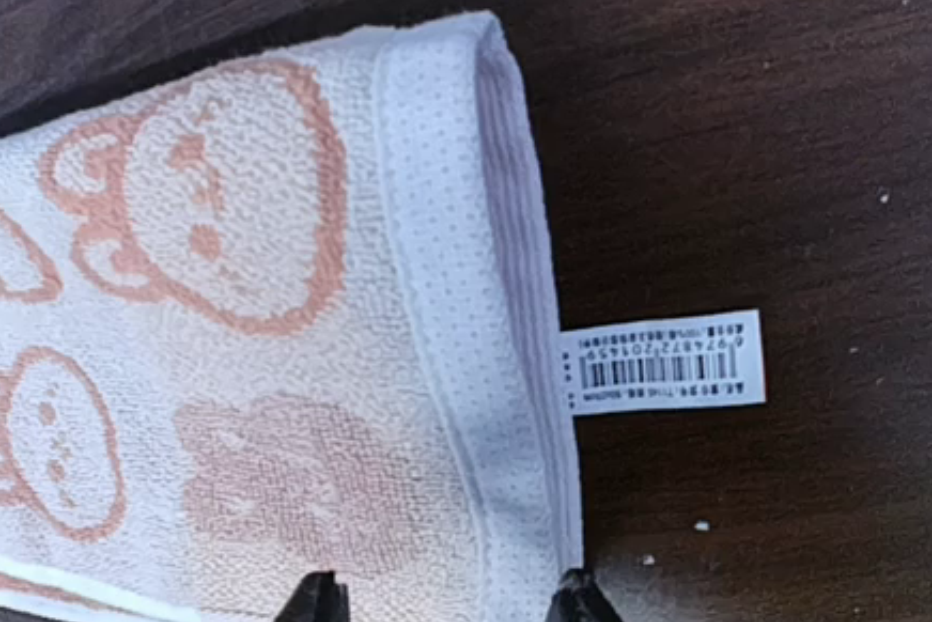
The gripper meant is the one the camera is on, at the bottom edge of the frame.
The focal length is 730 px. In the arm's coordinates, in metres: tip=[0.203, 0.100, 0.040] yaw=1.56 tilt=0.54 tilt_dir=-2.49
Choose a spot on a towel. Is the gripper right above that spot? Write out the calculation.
Towel: pixel (182, 347)
Going straight down, the gripper lands at: (487, 548)
Gap right in the image ≈ -0.057 m
Gap up in the image ≈ 0.031 m
Image right, in the arm's axes = (cos(yaw), sin(yaw)) = (cos(1.56), sin(1.56)) = (0.011, 1.000)
Image up, in the arm's axes = (-sin(yaw), cos(yaw)) = (-1.000, 0.011)
Move = gap right × image right + gap up × image up = -0.057 × (0.011, 1.000) + 0.031 × (-1.000, 0.011) = (-0.032, -0.057) m
Target = tip + move = (0.203, 0.100) + (-0.032, -0.057) = (0.171, 0.043) m
Distance to move = √((-0.032)² + (-0.057)²) = 0.065 m
Lined up (within 0.02 m)? 0.065 ≥ 0.02, so no
